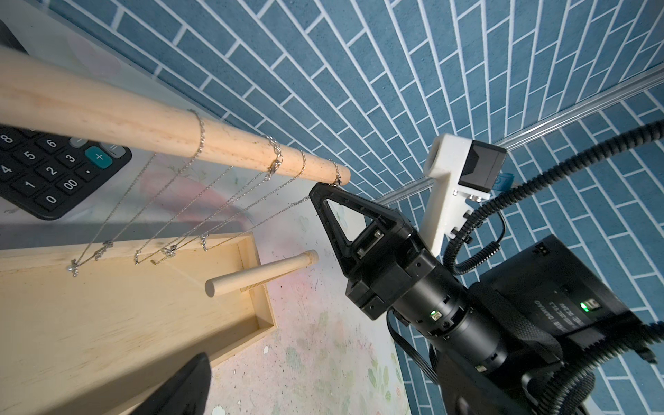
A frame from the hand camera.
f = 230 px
L/R offset from the fingertips to the top dowel:
left: 0.075 m
remaining TCP advance to the top dowel:
0.009 m
the top dowel vertical displacement from TCP boresight, wrist camera:
up: 0.087 m
